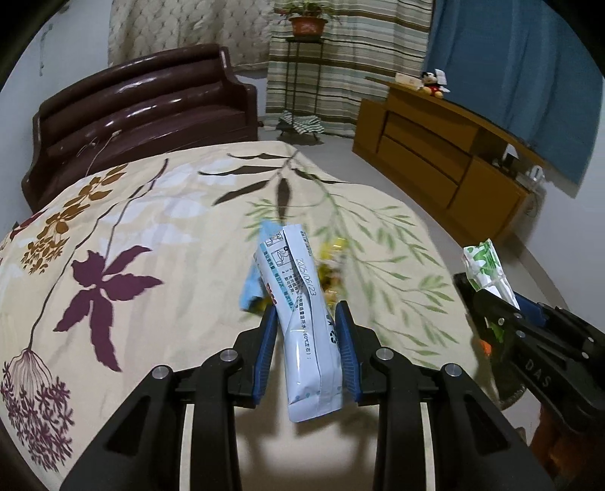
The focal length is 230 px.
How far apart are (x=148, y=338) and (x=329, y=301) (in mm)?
131

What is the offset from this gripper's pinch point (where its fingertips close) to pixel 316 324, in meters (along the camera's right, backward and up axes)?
(0.005, 0.030, 0.003)

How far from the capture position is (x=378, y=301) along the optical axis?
16.8 cm

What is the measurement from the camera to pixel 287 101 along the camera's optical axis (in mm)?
1738

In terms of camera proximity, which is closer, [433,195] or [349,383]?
[349,383]

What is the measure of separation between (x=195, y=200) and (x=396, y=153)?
1481mm

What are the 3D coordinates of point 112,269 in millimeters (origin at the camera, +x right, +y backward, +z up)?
(-179, -160, -14)

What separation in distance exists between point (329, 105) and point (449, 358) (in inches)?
85.85

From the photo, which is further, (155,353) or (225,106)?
(225,106)

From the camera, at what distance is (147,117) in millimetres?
1263

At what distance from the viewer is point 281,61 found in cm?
156.1

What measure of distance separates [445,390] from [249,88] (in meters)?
1.86

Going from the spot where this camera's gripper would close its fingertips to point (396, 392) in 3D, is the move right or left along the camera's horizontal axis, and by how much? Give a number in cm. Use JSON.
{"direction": "right", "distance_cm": 2.8}

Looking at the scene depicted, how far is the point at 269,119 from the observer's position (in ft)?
6.52

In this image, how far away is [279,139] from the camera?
1.88m

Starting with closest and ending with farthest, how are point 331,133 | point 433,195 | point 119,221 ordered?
point 119,221, point 433,195, point 331,133

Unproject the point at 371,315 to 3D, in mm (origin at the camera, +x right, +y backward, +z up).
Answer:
(48, -161, -45)

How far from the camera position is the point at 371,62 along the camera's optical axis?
1.41 metres

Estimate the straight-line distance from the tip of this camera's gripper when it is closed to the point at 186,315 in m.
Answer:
0.09

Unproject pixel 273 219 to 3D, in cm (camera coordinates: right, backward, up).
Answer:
(-3.1, -22.1, 3.3)

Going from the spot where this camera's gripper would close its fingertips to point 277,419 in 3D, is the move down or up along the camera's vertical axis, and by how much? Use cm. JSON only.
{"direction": "down", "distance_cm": 6.1}

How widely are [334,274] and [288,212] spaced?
9.7cm

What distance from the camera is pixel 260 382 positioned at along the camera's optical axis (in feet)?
0.23

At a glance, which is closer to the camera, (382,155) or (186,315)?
(186,315)

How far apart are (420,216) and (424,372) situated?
1396mm

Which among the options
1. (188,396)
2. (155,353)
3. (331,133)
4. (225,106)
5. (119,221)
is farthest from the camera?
(331,133)

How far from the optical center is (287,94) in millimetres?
1696
